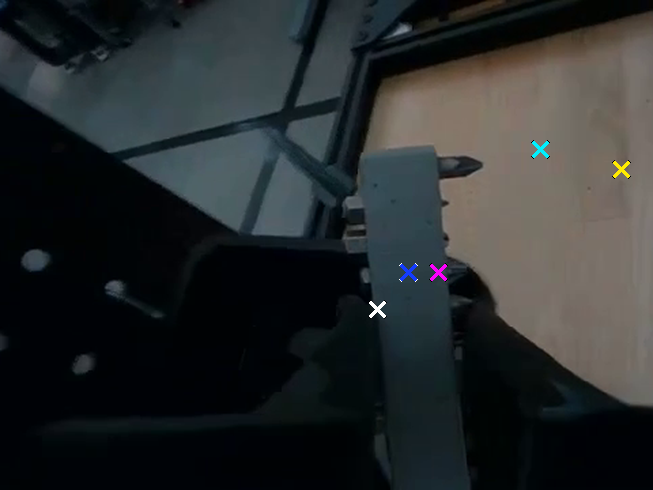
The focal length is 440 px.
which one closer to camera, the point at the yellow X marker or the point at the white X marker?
point at the white X marker
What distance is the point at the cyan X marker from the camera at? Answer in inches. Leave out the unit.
10
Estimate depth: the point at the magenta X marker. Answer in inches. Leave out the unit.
3
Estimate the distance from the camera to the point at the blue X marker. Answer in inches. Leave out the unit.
3
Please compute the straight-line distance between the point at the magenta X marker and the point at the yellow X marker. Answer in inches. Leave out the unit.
7
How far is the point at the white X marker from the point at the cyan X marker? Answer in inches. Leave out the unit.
8
